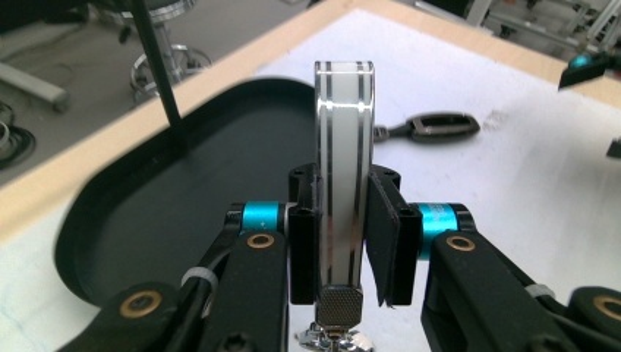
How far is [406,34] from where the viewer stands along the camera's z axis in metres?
0.528

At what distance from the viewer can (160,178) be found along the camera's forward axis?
0.321 metres

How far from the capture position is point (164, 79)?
0.881 feet

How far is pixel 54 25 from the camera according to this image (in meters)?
1.637

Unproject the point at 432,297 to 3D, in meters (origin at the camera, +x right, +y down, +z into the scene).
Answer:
(0.028, 0.028, 0.073)

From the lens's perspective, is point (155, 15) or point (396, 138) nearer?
point (396, 138)

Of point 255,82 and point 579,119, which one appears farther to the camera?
point 579,119

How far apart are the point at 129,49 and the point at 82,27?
0.355 metres

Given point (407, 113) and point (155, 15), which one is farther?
point (155, 15)

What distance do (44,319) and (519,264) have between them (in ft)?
1.297

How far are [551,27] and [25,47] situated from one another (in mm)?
2843

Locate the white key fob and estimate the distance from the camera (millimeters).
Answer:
(344,176), 91 millimeters

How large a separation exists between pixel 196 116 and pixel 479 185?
1.036ft

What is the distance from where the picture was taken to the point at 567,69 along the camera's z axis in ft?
1.075

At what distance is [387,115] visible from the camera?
402 millimetres

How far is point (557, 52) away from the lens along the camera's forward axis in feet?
5.637

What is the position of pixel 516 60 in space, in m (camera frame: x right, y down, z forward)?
(0.342, -0.192, 0.525)

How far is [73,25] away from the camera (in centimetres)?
165.3
